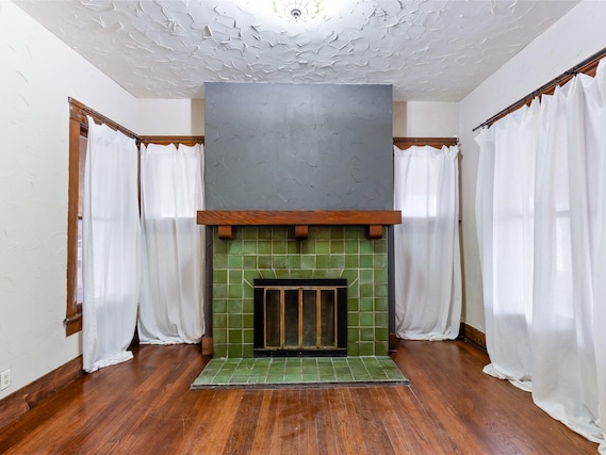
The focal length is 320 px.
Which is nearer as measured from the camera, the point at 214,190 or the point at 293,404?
the point at 293,404

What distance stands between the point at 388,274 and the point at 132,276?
2.46 metres

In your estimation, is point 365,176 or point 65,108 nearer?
point 65,108

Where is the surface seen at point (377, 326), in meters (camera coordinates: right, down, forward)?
(0.71, 0.93, 3.03)

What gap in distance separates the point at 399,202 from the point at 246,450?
2.61m

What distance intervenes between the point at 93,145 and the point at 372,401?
2.87 m

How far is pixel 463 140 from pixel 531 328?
2.05m

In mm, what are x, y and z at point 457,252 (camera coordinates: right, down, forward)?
(1623, 256, 3347)

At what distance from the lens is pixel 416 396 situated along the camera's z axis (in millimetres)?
2229

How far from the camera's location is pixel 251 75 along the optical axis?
2920 mm

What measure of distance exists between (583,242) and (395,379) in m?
1.54

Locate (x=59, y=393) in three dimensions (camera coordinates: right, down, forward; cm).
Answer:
(-170, 116, 232)

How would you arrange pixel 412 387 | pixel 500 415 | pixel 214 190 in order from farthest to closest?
1. pixel 214 190
2. pixel 412 387
3. pixel 500 415

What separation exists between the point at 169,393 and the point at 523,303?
105 inches

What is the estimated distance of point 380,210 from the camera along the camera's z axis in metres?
3.01

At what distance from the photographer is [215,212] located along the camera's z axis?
2.90 m

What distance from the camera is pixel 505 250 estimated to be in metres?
2.50

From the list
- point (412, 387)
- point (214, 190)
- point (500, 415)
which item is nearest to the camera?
point (500, 415)

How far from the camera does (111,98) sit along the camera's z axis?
302 cm

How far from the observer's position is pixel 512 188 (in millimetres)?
2456

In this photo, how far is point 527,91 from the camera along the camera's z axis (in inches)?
95.0

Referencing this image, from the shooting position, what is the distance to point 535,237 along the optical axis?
213cm
